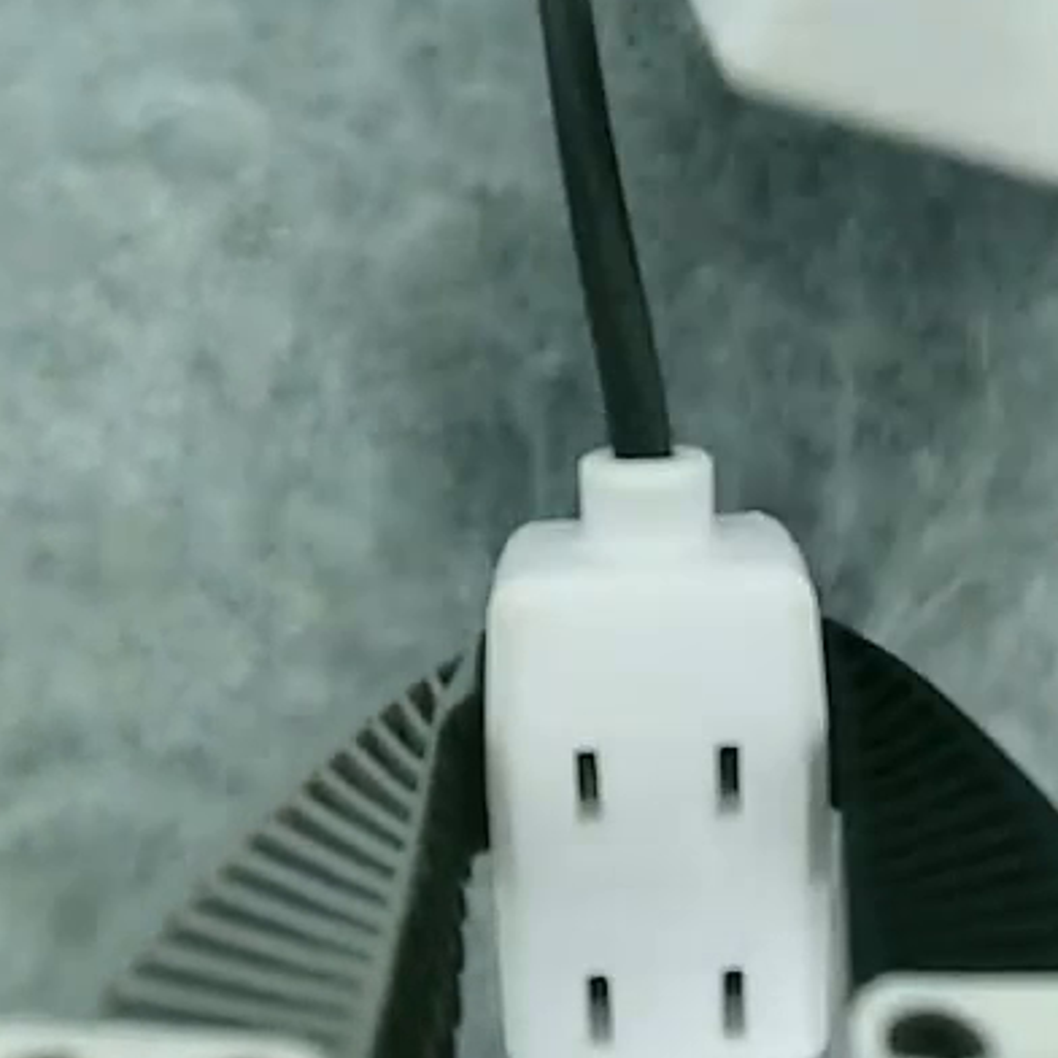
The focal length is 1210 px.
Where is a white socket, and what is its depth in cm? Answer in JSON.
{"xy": [659, 848], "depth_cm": 10.2}
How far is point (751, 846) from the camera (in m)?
0.102
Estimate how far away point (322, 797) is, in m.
0.096
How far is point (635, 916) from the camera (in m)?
0.103
